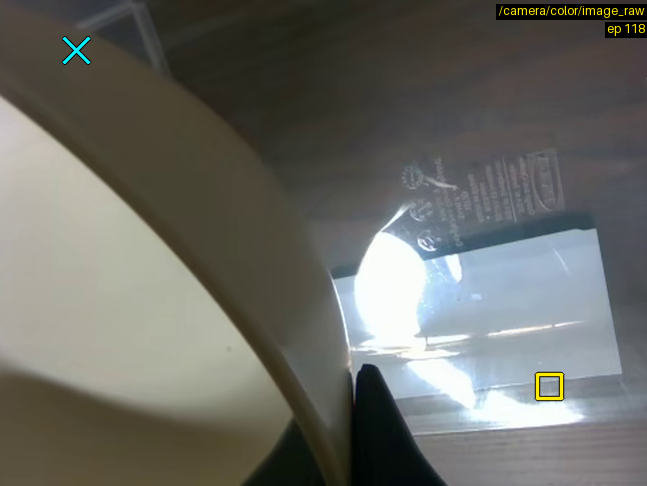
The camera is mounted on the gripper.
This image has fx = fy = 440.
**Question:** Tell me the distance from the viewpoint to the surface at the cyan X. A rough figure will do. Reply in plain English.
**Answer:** The distance between the camera and the surface at the cyan X comes out to 0.07 m.

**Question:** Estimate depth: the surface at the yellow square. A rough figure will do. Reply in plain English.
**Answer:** In camera coordinates, the surface at the yellow square has a depth of 0.20 m.

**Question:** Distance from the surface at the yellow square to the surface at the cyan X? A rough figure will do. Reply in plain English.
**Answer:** The distance of the surface at the cyan X from the surface at the yellow square is about 0.22 m.

